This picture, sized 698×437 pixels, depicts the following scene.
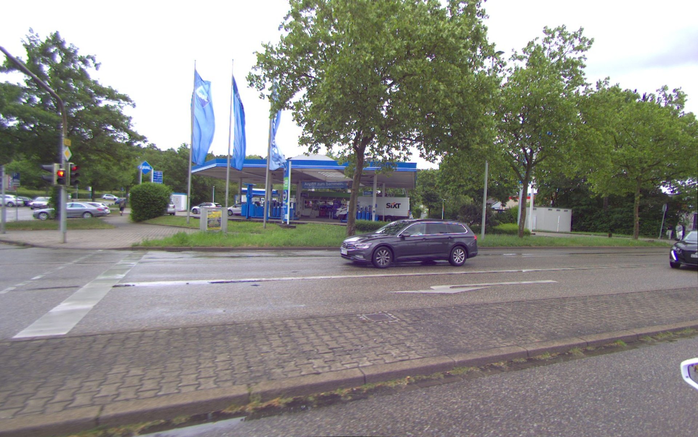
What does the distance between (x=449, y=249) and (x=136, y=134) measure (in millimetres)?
20257

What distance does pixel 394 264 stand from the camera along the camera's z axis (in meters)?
10.5

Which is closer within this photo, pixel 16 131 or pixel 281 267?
pixel 281 267

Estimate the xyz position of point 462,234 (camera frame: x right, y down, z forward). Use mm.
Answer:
(3628, 425, 11659)

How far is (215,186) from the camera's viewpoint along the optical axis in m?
71.6

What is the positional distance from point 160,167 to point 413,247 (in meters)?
63.0

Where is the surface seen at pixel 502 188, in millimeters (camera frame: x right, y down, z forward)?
(17834, -3717, 42274)

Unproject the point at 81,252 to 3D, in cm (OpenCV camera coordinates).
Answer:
(-818, 92, 1085)

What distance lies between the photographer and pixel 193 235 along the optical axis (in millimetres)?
14570

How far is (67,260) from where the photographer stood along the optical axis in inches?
363

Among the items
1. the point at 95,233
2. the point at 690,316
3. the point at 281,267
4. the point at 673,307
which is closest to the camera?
the point at 690,316

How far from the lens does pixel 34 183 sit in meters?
79.1

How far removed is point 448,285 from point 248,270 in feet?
15.0

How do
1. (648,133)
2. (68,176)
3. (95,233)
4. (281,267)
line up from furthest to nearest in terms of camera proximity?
1. (648,133)
2. (95,233)
3. (68,176)
4. (281,267)

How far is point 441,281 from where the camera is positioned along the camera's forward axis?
7947 millimetres

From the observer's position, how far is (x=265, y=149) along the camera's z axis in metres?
22.0

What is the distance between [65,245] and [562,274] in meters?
15.7

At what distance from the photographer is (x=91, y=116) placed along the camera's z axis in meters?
19.9

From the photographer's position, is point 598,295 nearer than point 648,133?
Yes

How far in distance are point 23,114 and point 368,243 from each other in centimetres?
1890

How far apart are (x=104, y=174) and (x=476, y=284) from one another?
4821 cm

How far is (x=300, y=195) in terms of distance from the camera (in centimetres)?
5291

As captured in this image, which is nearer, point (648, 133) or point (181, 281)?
point (181, 281)
